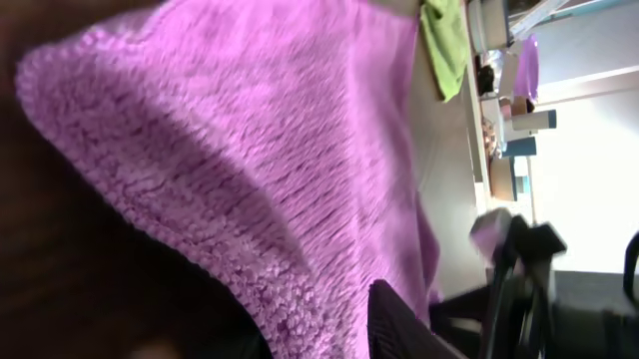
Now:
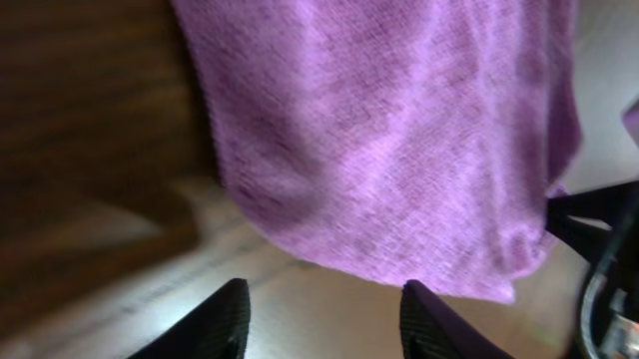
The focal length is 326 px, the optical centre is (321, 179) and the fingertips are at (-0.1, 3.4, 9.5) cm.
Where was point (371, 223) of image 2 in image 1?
out of view
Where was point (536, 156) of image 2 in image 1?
[414, 271]
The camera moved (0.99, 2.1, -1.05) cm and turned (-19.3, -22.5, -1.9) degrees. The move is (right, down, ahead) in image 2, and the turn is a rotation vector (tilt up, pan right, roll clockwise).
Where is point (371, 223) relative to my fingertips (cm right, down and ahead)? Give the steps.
Match in image 1: out of view, so can't triangulate
Estimated depth ≈ 14.4 cm
Right of the camera = (x - centre x) * depth / focal length = (371 - 321) * 14.4 / 326 = 2.2 cm
Down from the camera = (y - centre y) * depth / focal length = (223 - 179) * 14.4 / 326 = 1.9 cm
From the fingertips = (right, down, depth) - fingertips = (2.2, 1.9, 14.4) - (-0.1, 3.4, 9.5) = (2.3, -1.5, 4.9) cm
Is that point where the fingertips would close? no
